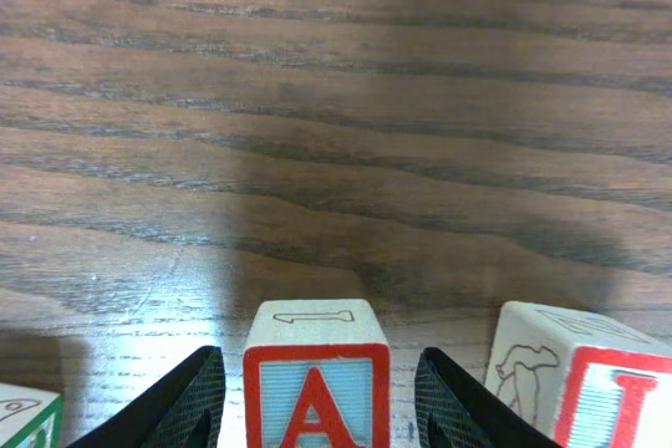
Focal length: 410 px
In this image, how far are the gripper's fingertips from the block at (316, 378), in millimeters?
The block at (316, 378) lies roughly 16 millimeters from the fingertips.

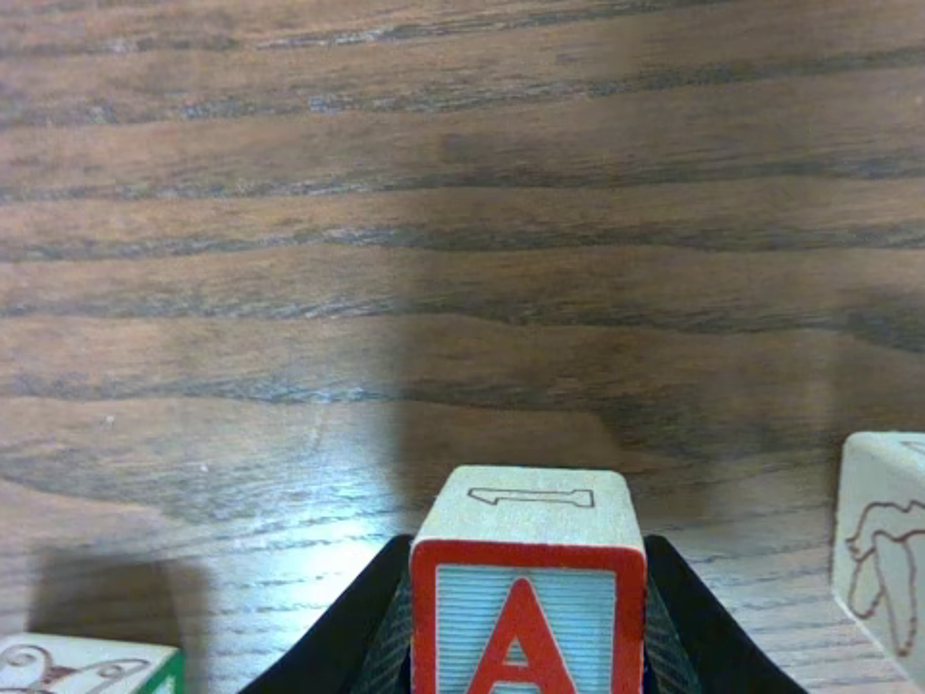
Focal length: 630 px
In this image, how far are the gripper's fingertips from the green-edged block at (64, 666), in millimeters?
The green-edged block at (64, 666) lies roughly 78 millimeters from the fingertips.

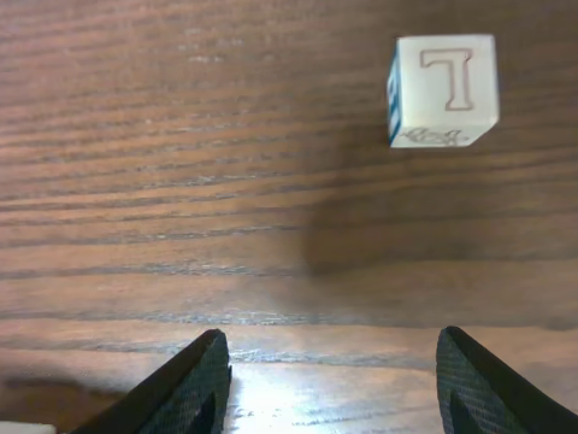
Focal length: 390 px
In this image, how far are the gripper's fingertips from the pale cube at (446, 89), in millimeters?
The pale cube at (446, 89) lies roughly 87 millimeters from the fingertips.

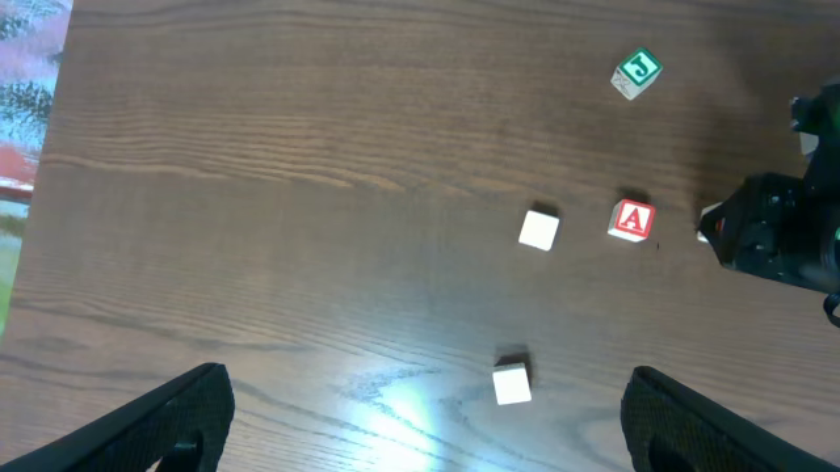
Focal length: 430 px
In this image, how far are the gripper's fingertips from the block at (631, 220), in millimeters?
The block at (631, 220) lies roughly 351 millimeters from the fingertips.

